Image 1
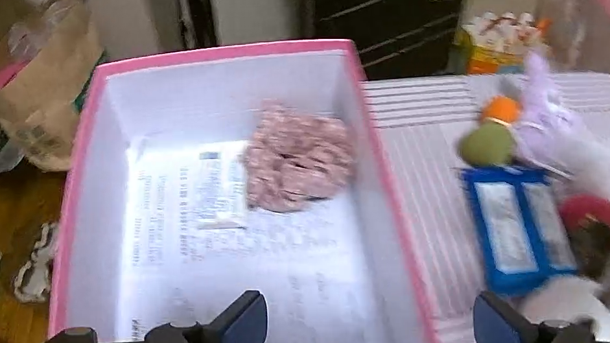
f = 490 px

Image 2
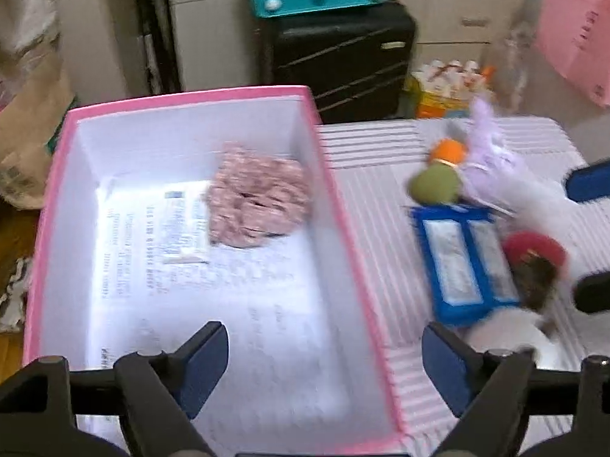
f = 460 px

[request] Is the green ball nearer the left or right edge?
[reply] Right
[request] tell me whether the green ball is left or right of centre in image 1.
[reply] Right
